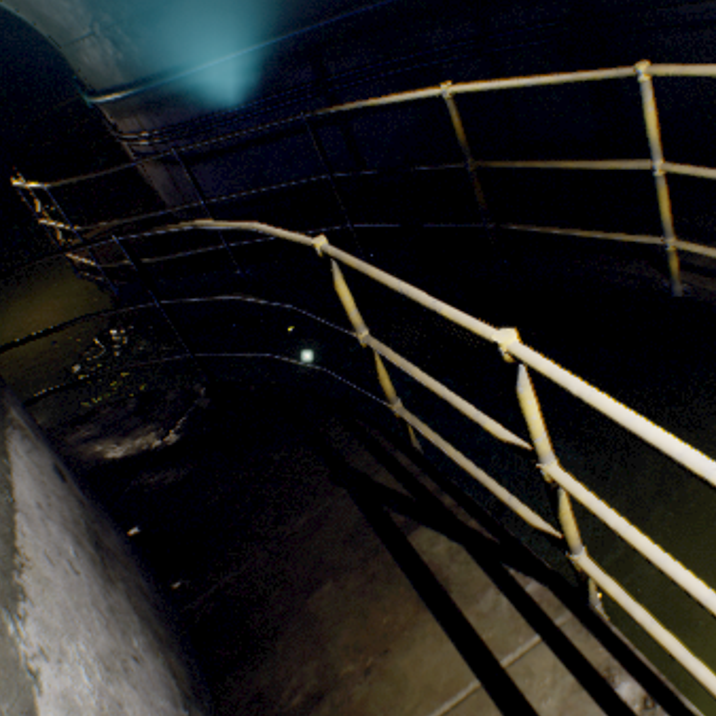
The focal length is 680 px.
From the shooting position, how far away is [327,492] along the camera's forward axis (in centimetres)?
355

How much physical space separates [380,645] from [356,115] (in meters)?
5.13

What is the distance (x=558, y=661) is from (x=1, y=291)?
12624mm

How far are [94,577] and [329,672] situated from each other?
1010mm

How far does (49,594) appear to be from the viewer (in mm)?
1838

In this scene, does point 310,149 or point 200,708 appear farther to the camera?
point 310,149

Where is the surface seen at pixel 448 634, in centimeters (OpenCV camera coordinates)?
(35, 107, 265)

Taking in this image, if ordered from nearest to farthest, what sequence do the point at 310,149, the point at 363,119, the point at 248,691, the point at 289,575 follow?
the point at 248,691
the point at 289,575
the point at 363,119
the point at 310,149

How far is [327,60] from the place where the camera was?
623 cm

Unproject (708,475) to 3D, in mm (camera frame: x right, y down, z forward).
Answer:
(680, 226, 1299)

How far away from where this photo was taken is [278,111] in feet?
22.3

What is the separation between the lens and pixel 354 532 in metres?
3.26

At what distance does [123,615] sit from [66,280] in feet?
35.1

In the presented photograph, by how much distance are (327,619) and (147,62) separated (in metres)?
6.10

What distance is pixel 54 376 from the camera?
345 inches

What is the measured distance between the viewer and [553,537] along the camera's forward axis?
2476mm

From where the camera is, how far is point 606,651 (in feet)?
7.74

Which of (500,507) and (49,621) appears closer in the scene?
(49,621)

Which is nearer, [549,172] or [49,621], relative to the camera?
[49,621]

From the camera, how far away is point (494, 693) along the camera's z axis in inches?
94.4

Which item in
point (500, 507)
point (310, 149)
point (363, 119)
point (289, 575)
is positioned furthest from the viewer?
point (310, 149)

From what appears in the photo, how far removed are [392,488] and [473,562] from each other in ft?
2.13

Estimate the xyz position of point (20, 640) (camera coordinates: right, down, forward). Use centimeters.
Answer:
(-74, 62, 152)
